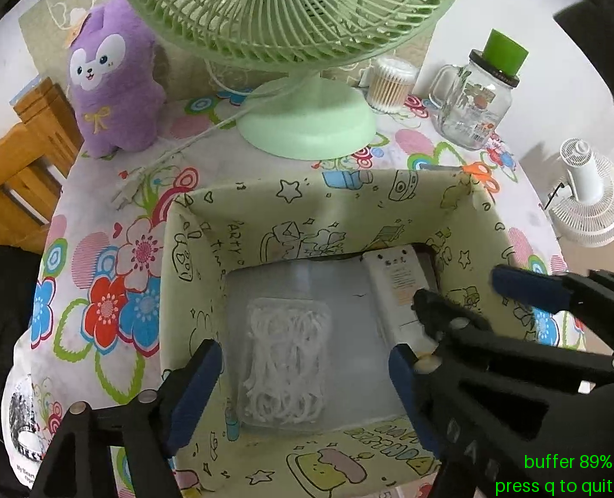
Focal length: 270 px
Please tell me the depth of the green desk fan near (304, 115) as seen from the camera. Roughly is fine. It's roughly 27 cm from the lens.
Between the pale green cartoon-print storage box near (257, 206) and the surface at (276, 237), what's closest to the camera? I'd say the pale green cartoon-print storage box near (257, 206).
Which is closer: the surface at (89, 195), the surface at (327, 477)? It's the surface at (327, 477).
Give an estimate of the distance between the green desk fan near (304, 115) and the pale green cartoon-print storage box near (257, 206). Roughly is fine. Around 19 cm, point to point.
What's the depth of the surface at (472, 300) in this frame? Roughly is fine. Roughly 16 cm.
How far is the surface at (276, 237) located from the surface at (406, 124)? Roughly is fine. The distance is about 28 cm.
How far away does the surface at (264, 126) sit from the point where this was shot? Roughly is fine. Approximately 27 cm.
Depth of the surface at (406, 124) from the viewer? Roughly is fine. Somewhere near 32 cm.
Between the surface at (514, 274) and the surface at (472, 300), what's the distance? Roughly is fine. approx 5 cm
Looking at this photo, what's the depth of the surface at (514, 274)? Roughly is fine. 11 cm or so.
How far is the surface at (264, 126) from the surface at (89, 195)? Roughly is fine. They're about 23 cm apart.
